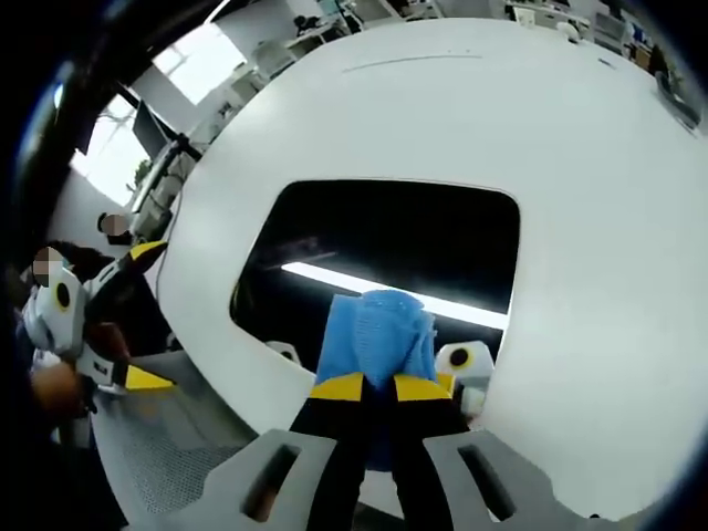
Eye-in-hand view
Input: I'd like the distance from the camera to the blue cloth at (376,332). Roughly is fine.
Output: 0.11 m
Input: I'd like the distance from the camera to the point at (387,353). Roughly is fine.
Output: 0.10 m
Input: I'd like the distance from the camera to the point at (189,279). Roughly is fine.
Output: 0.27 m
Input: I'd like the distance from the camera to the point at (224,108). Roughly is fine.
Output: 3.14 m
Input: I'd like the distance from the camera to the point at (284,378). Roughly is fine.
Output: 0.16 m
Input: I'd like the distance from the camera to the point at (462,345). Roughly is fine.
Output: 0.12 m
